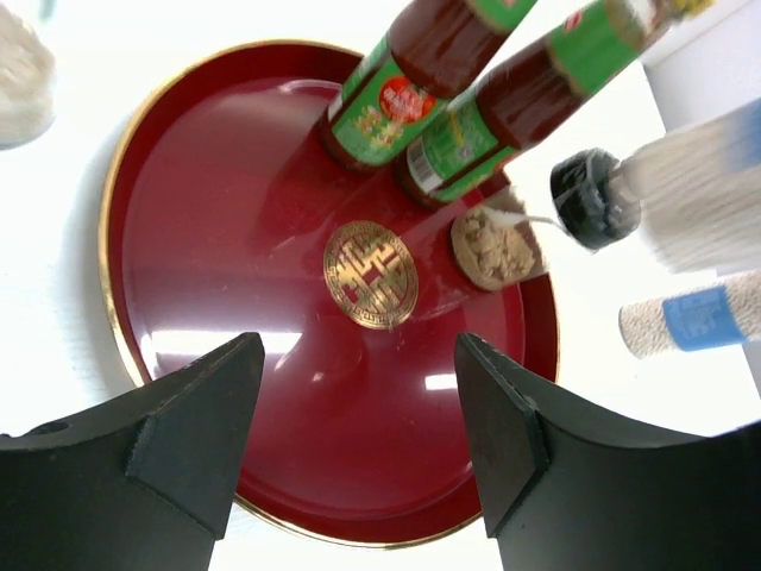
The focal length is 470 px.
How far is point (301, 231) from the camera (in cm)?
27.2
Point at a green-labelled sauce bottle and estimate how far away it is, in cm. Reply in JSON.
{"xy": [532, 92], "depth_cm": 24.0}
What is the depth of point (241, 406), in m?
0.128
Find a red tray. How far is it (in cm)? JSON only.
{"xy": [228, 207], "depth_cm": 25.1}
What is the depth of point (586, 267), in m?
0.440
